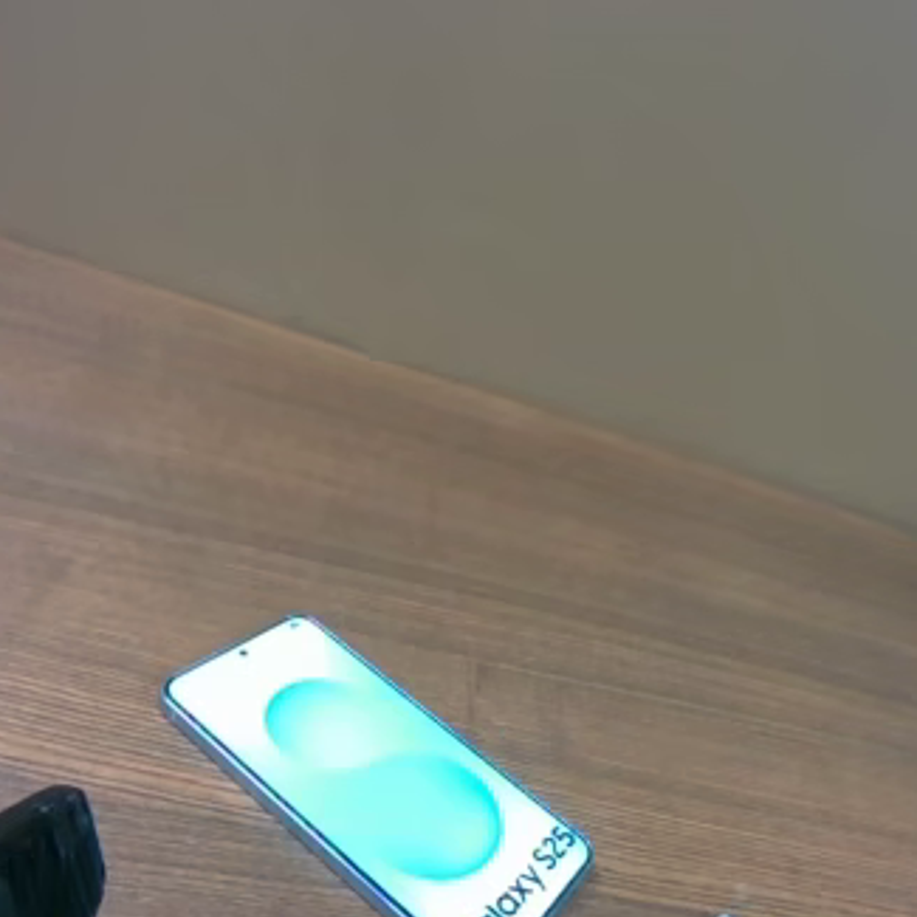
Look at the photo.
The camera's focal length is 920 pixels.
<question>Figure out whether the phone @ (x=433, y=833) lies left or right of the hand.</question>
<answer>left</answer>
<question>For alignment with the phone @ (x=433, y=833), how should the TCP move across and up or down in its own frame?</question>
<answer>left 3.9 cm, then down 15.6 cm</answer>
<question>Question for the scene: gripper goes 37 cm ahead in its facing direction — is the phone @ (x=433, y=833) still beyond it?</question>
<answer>no</answer>
